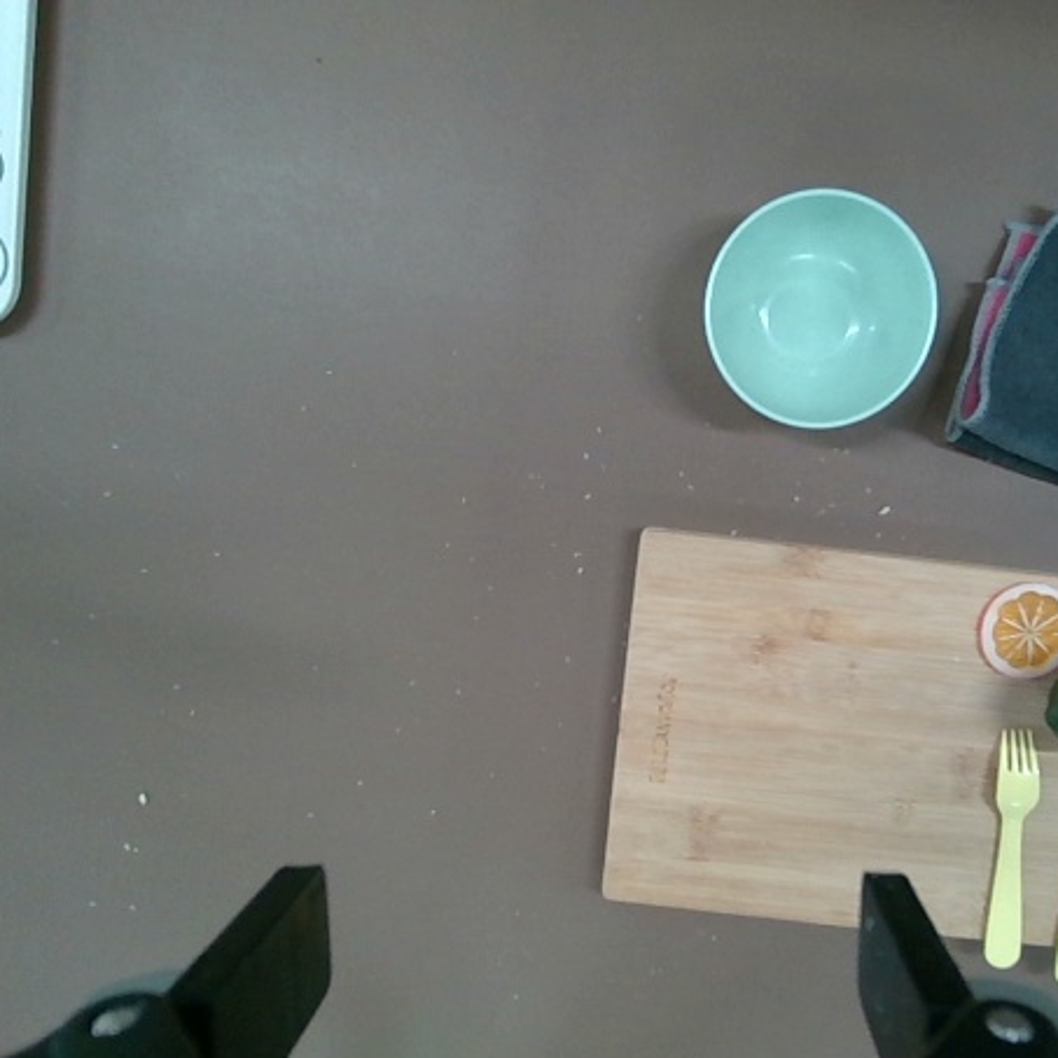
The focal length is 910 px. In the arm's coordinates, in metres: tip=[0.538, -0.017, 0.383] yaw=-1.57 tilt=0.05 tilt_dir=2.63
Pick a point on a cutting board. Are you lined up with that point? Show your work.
Cutting board: at (813, 711)
Where the gripper would land: (653, 565)
Gap right in the image: about 0.095 m
Gap up in the image: about -0.089 m
Image right, in the arm's axes = (cos(yaw), sin(yaw)) = (cos(-1.57), sin(-1.57)) = (0.001, -1.000)
Image up, in the arm's axes = (-sin(yaw), cos(yaw)) = (1.000, 0.001)
Move = gap right * image right + gap up * image up = 0.095 * (0.001, -1.000) + (-0.089) * (1.000, 0.001) = (-0.089, -0.095) m
Target = tip + move = (0.538, -0.017) + (-0.089, -0.095) = (0.449, -0.112) m
Distance to move = sqrt((-0.089)^2 + (-0.095)^2) = 0.130 m
Lined up (within 0.02 m)? 0.130 >= 0.02, so no
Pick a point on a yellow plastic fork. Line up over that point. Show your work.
Yellow plastic fork: at (1017, 792)
Where the gripper would land: (653, 565)
Gap right in the image: about 0.215 m
Gap up in the image: about -0.138 m
Image right, in the arm's axes = (cos(yaw), sin(yaw)) = (cos(-1.57), sin(-1.57)) = (0.001, -1.000)
Image up, in the arm's axes = (-sin(yaw), cos(yaw)) = (1.000, 0.001)
Move = gap right * image right + gap up * image up = 0.215 * (0.001, -1.000) + (-0.138) * (1.000, 0.001) = (-0.138, -0.215) m
Target = tip + move = (0.538, -0.017) + (-0.138, -0.215) = (0.400, -0.232) m
Distance to move = sqrt((-0.138)^2 + (-0.215)^2) = 0.255 m
Lined up before moving (within 0.02 m)? 0.255 >= 0.02, so no
